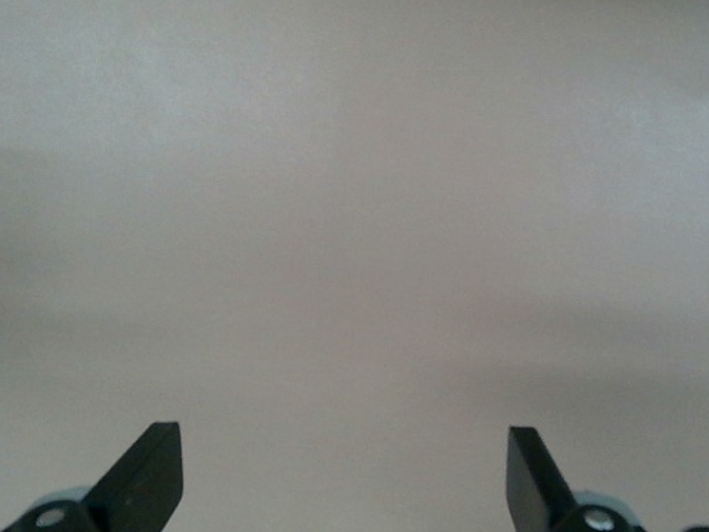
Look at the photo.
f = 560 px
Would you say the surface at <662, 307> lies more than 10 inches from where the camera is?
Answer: Yes.
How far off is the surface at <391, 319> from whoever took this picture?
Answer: 22.6 inches.
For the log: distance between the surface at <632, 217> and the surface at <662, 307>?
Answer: 3.9 inches.
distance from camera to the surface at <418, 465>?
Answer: 23.5 inches.
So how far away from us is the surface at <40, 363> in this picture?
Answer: 24.0 inches.
